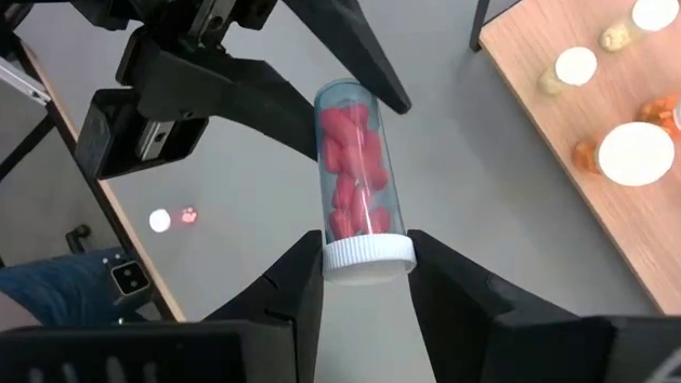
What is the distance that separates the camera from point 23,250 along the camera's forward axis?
179.7cm

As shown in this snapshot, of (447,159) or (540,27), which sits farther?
(447,159)

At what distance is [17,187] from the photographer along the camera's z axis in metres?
1.780

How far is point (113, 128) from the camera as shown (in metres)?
0.135

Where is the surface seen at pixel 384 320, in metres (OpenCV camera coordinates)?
(0.053, 0.153, 0.416)

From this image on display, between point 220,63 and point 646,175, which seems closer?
point 220,63

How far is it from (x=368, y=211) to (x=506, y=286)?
0.119 ft

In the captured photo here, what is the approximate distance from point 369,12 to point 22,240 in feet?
7.296

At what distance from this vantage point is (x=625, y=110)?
11.81 inches

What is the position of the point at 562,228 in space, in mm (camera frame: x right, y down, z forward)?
(227, 38, 357)

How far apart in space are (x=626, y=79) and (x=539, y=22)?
88 millimetres

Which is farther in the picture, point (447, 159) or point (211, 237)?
point (211, 237)

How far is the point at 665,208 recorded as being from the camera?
297mm

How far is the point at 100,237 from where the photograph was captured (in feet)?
5.344

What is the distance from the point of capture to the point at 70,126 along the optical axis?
21.13 inches

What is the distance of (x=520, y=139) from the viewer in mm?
363

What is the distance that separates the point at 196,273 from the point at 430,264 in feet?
1.549

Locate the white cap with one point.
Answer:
(367,254)
